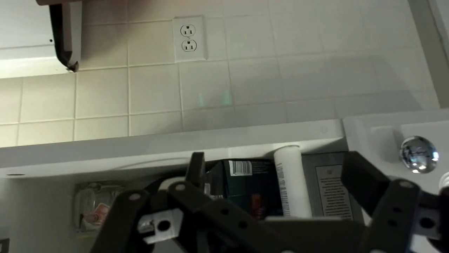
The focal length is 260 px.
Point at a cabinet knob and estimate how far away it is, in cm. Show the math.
Pixel: (419, 155)
Edge pixels: (411, 136), (427, 173)
Size in pixels = √((427 − 411)² + (173 − 136)²) = 40 px
Physical size ≈ 3.3 cm
Distance from the camera = focal length × physical size / size in pixels = 260 × 3.3 / 40 = 21.4 cm
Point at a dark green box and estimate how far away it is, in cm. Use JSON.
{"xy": [252, 179], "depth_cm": 32.9}
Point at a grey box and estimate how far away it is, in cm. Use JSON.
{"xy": [332, 189], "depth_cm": 34.2}
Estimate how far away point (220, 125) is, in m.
0.548
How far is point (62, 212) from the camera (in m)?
0.382
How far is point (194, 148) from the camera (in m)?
0.238
